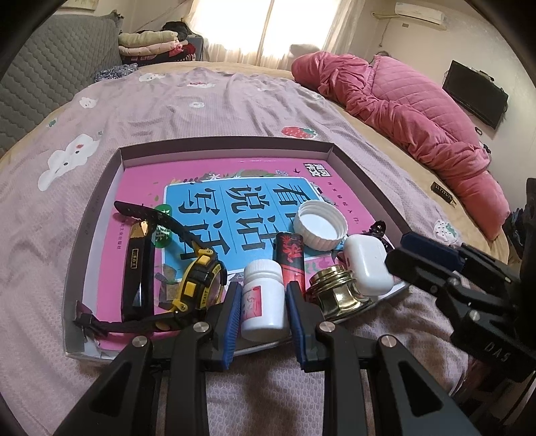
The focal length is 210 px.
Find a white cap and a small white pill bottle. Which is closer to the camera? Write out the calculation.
White cap: pixel (320, 225), depth ≈ 18.5 cm
Small white pill bottle: pixel (263, 295), depth ≈ 10.5 cm
Comparison: 10.5 < 18.5
Closer to the camera: small white pill bottle
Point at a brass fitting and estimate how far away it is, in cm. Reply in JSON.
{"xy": [335, 292], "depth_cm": 11.8}
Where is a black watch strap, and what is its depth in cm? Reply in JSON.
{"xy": [152, 214], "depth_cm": 14.2}
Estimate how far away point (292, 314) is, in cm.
9.2
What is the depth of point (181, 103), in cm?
36.3
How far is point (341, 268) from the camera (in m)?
0.129
